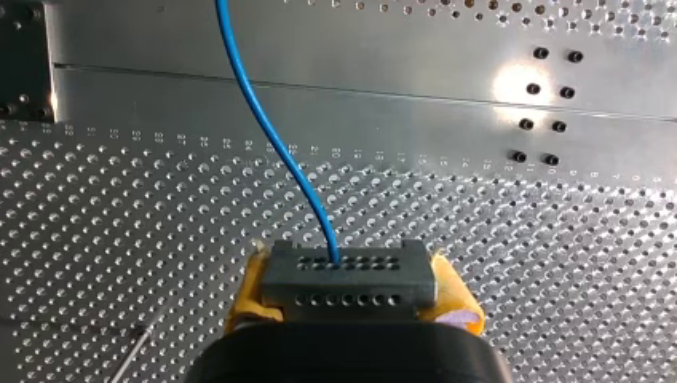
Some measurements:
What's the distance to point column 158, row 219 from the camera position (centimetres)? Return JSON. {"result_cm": 46}
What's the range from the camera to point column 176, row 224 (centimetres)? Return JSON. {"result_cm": 46}
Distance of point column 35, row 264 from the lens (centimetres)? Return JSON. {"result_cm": 47}
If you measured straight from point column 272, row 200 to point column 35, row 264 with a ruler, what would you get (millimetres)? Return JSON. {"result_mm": 241}
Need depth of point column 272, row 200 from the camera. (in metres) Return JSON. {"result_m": 0.45}
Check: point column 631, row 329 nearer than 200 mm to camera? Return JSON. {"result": false}
